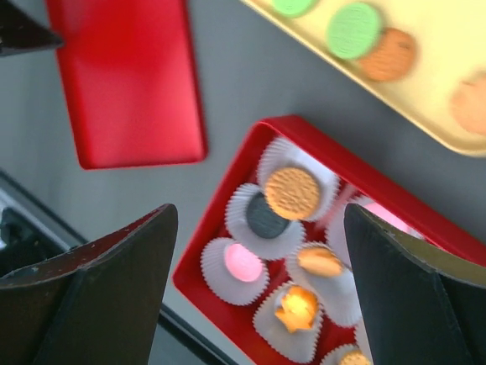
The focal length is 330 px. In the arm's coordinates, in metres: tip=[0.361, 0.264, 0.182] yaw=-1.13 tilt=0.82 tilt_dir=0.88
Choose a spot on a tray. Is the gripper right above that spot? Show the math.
Tray: pixel (445, 12)
Going straight down, the gripper lands at: (332, 167)
Error right in the picture ≈ 0.078 m
Error up in the picture ≈ 0.120 m
Picture right, in the arm's axes = (cos(yaw), sin(yaw)) = (cos(-1.13), sin(-1.13)) = (0.427, -0.904)
Picture up, in the arm's axes = (-sin(yaw), cos(yaw)) = (0.904, 0.427)
Move = error right × picture right + error up × picture up = 0.078 × (0.427, -0.904) + 0.120 × (0.904, 0.427) = (0.142, -0.019) m
Target = tip + move = (0.361, 0.264) + (0.142, -0.019) = (0.503, 0.245) m
Length of the move = √(0.142² + (-0.019)²) = 0.143 m
Lined up (within 0.02 m)? 0.143 ≥ 0.02, so no
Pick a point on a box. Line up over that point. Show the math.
Box: pixel (270, 128)
Going straight down, the gripper lands at: (332, 167)
Error right in the picture ≈ -0.049 m
Error up in the picture ≈ 0.032 m
Picture right, in the arm's axes = (cos(yaw), sin(yaw)) = (cos(-1.13), sin(-1.13)) = (0.427, -0.904)
Picture up, in the arm's axes = (-sin(yaw), cos(yaw)) = (0.904, 0.427)
Move = error right × picture right + error up × picture up = -0.049 × (0.427, -0.904) + 0.032 × (0.904, 0.427) = (0.008, 0.058) m
Target = tip + move = (0.361, 0.264) + (0.008, 0.058) = (0.369, 0.322) m
Length of the move = √(0.008² + 0.058²) = 0.059 m
Lined up already (within 0.02 m)? 0.059 ≥ 0.02, so no
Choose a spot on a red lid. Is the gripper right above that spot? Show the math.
Red lid: pixel (127, 62)
Going straight down, the gripper lands at: (332, 167)
Error right in the picture ≈ -0.247 m
Error up in the picture ≈ 0.102 m
Picture right, in the arm's axes = (cos(yaw), sin(yaw)) = (cos(-1.13), sin(-1.13)) = (0.427, -0.904)
Picture up, in the arm's axes = (-sin(yaw), cos(yaw)) = (0.904, 0.427)
Move = error right × picture right + error up × picture up = -0.247 × (0.427, -0.904) + 0.102 × (0.904, 0.427) = (-0.013, 0.267) m
Target = tip + move = (0.361, 0.264) + (-0.013, 0.267) = (0.348, 0.531) m
Length of the move = √((-0.013)² + 0.267²) = 0.267 m
Lined up (within 0.02 m)? 0.267 ≥ 0.02, so no
